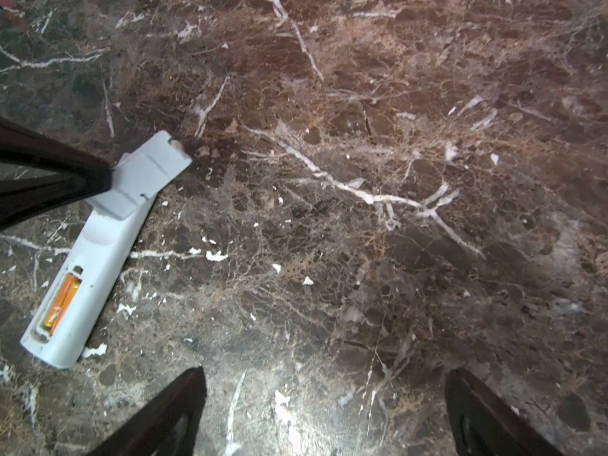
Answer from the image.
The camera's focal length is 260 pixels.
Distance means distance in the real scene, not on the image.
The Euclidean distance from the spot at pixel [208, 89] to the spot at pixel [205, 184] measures 4.1 inches.
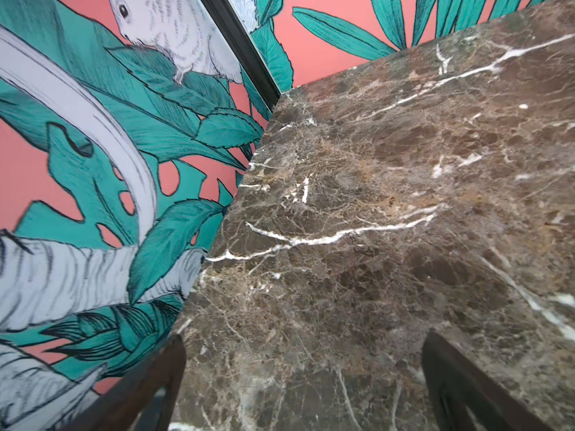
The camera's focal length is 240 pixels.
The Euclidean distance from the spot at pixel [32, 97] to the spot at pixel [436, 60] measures 18.3 inches.
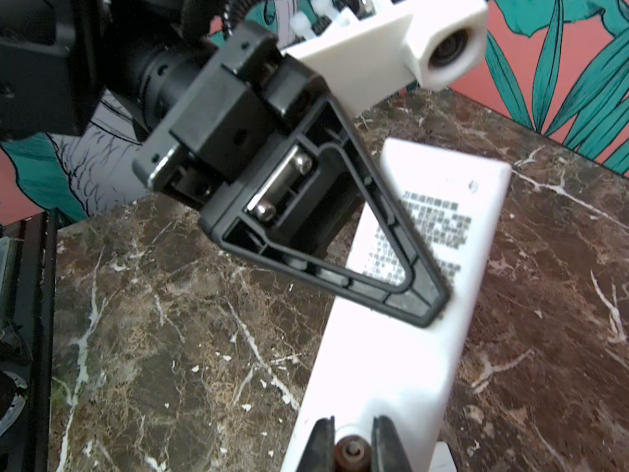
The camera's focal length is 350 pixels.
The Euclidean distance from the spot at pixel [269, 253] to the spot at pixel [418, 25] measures 4.1 inches.
